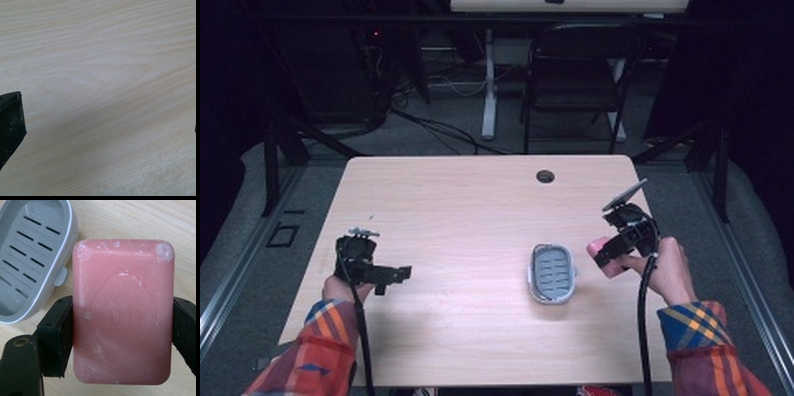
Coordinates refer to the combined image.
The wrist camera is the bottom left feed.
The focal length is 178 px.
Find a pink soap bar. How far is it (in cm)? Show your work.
Location: (122, 309)
Endpoints: (123, 239), (123, 384)
Size in pixels = 384 − 239 = 145 px
Physical size ≈ 6.9 cm
Distance = focal length × physical size / size in pixels = 178 × 6.9 / 145 = 8.5 cm
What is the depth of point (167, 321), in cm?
8.5
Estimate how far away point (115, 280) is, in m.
0.08
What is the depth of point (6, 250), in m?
0.18
